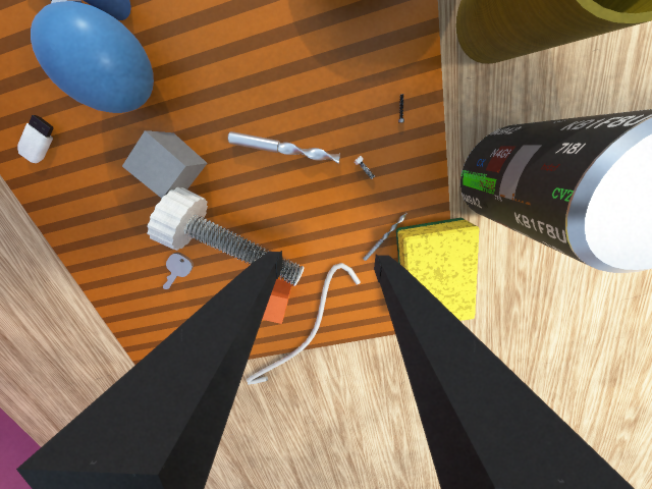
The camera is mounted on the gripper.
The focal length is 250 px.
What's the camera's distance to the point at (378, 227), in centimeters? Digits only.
22.5
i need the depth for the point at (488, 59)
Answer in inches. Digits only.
6.6
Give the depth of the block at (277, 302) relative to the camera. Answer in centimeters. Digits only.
22.3
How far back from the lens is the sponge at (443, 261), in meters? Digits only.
0.205
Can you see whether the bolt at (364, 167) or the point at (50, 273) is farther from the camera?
point at (50, 273)
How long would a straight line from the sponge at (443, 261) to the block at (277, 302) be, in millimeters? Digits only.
148
